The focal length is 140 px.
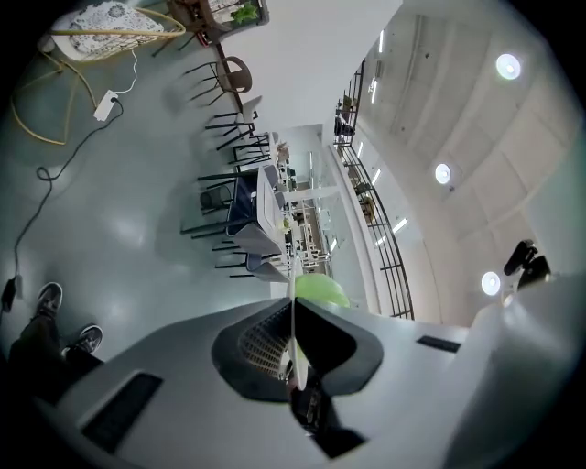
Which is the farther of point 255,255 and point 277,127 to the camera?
point 277,127

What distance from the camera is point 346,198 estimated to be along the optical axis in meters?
4.017

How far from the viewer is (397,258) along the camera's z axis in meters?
3.260

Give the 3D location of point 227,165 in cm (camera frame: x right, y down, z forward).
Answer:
(-102.0, -103.0, 194.8)

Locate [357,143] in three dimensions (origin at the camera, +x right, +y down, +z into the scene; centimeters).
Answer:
(386.7, -517.2, 695.2)

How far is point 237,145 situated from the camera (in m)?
2.367

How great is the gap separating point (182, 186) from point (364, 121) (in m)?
8.996

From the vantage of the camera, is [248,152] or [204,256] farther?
[248,152]

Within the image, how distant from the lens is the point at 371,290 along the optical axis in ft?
9.615

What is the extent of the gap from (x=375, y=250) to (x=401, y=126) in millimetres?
5687

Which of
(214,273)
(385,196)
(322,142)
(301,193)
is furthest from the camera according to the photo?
(385,196)

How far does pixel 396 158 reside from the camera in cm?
463.8

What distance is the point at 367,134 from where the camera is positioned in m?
5.544

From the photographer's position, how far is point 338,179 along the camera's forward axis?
4.369 m

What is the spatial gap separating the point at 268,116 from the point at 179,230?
3.227m

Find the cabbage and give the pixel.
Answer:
[323,289]

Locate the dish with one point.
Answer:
[294, 344]

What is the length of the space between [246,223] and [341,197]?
370.4 centimetres

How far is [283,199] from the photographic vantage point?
6.589 feet
